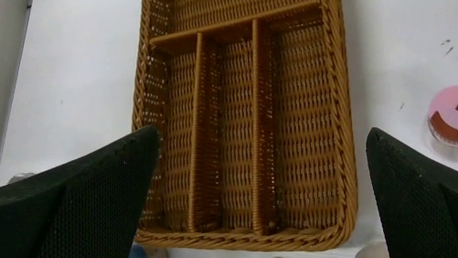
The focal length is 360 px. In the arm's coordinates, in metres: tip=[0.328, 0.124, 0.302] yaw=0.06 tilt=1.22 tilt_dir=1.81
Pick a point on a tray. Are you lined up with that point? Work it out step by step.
Tray: pixel (241, 81)
Going straight down, the gripper lands at: (384, 176)
Error right in the picture ~ -0.178 m
Error up in the picture ~ 0.131 m
Picture right, in the arm's axes = (cos(yaw), sin(yaw)) = (cos(0.06), sin(0.06)) = (0.998, 0.060)
Picture up, in the arm's axes = (-sin(yaw), cos(yaw)) = (-0.060, 0.998)
Move = error right * picture right + error up * picture up = -0.178 * (0.998, 0.060) + 0.131 * (-0.060, 0.998) = (-0.186, 0.120) m
Goal = tip + move = (0.328, 0.124) + (-0.186, 0.120) = (0.142, 0.244) m
Distance to move = sqrt((-0.186)**2 + 0.120**2) = 0.221 m
Lined up (within 0.02 m)? 0.221 >= 0.02, so no
